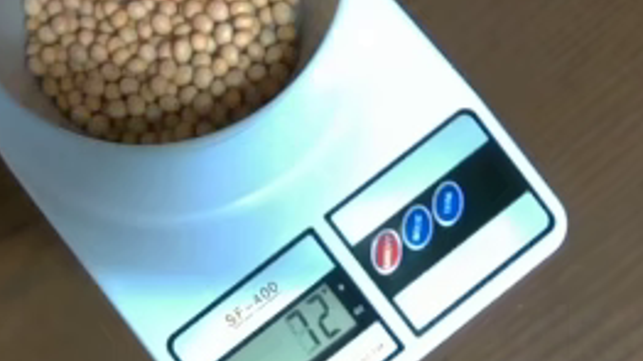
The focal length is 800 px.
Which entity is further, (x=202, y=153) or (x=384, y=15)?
(x=384, y=15)

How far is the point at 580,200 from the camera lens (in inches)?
12.69

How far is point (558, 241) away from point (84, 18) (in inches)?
7.33

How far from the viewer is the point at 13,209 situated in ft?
0.993

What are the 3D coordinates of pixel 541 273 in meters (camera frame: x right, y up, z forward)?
(0.082, -0.036, 0.313)

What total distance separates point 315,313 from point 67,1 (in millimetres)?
139

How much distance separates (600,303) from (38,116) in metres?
0.215

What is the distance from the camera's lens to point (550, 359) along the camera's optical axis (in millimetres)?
305

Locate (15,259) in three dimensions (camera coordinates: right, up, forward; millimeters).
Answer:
(-119, -30, 298)

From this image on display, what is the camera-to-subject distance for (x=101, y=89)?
263 mm

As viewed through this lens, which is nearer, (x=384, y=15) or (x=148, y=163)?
(x=148, y=163)

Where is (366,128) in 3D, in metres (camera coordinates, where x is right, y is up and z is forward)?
(0.015, 0.018, 0.299)

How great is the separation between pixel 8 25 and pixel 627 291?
243mm

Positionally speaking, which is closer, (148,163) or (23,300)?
(148,163)

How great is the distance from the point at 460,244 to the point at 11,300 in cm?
17.1

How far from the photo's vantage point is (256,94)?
26.9cm

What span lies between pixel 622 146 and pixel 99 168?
0.202m

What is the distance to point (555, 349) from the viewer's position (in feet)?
1.006

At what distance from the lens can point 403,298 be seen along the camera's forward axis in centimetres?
29.0

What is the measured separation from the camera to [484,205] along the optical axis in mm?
300

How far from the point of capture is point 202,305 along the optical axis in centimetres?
27.8
